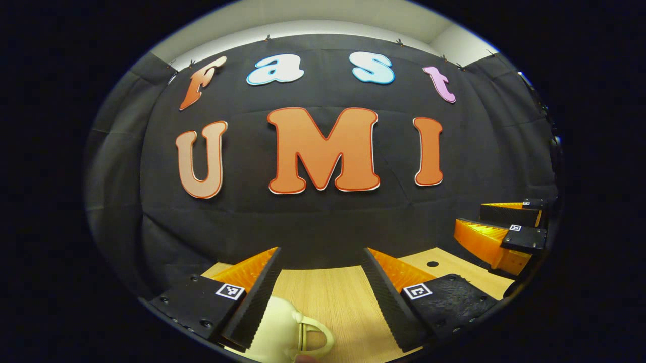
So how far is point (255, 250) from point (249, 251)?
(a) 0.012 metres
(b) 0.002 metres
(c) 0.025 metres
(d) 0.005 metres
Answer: c
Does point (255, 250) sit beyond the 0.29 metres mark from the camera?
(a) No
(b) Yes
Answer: b
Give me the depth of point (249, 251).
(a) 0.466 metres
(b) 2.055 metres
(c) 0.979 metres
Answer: a
